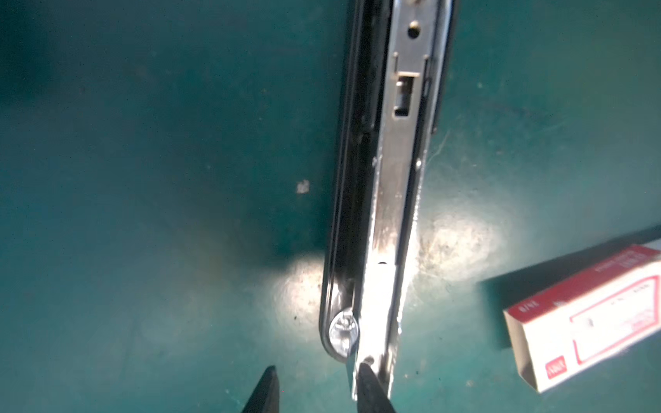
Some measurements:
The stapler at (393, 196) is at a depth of 4 in.
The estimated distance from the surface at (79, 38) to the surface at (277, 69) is 3 in.
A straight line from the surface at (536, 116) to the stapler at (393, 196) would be 3 in long.
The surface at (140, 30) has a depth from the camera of 4 in.
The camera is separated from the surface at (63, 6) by 4 in.
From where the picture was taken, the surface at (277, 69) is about 4 in away.
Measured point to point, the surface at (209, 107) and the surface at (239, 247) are 2 in apart.
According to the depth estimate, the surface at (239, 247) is 5 in from the camera.
